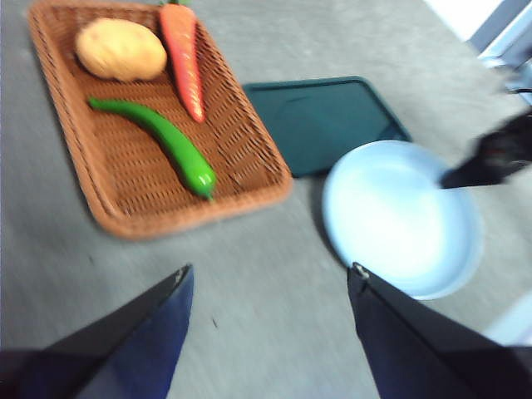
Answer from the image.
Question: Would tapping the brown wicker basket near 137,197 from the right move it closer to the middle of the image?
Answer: no

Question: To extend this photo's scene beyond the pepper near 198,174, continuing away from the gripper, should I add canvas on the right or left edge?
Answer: left

